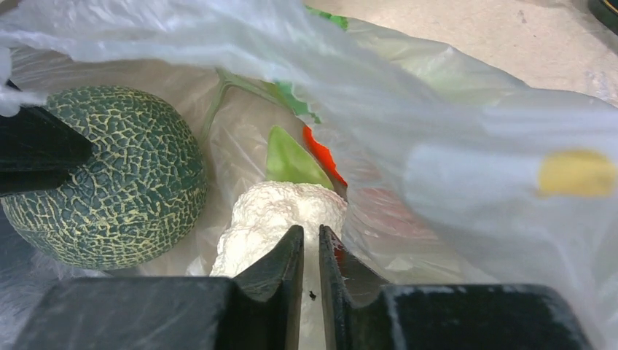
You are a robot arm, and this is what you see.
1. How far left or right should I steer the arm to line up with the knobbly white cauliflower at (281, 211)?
0.016 m to the left
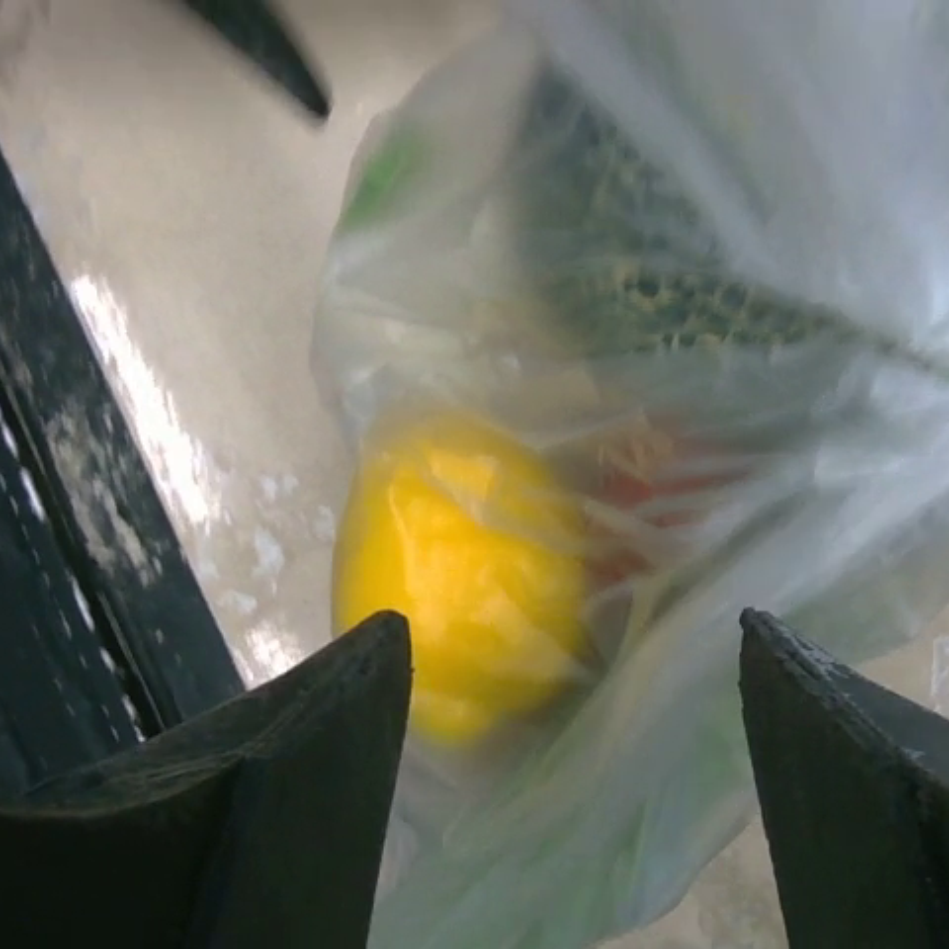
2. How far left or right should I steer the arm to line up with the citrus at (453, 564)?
0.028 m to the left
